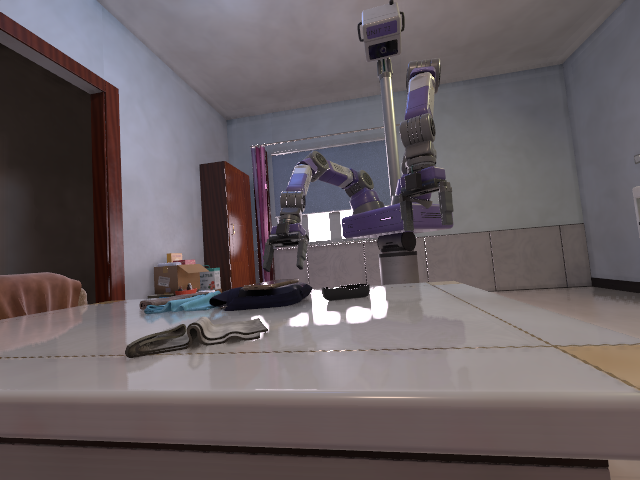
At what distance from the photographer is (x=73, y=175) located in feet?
10.763

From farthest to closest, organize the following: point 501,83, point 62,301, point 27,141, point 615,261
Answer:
point 501,83 → point 615,261 → point 27,141 → point 62,301

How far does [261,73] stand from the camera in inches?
136.53

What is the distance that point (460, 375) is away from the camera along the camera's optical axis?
234 millimetres

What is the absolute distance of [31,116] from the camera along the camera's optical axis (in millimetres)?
2914

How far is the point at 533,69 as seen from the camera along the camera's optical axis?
3.782 m

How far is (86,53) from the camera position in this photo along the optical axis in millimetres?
2263

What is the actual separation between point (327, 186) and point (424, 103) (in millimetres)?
3477

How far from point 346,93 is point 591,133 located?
2.915 metres

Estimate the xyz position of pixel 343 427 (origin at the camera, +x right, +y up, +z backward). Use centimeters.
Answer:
(1.7, -13.6, -21.4)

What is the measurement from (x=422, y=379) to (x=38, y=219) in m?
3.911

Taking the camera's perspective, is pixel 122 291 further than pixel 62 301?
Yes

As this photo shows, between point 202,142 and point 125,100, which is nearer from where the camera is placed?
point 125,100

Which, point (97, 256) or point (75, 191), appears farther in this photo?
point (75, 191)

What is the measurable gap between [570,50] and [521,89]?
1.854 feet

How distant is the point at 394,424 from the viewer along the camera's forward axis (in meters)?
0.208

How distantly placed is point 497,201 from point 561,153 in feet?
3.105

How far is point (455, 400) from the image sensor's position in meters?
0.203

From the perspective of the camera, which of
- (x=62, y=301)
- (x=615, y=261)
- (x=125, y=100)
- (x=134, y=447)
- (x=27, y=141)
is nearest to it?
(x=134, y=447)

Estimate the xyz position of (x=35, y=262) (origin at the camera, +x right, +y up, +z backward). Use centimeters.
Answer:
(-274.0, -21.7, -283.8)

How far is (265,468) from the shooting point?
11.70 inches

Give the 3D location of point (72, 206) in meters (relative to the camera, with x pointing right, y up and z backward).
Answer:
(-2.721, 0.368, -3.240)

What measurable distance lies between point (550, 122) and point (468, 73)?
1198 mm
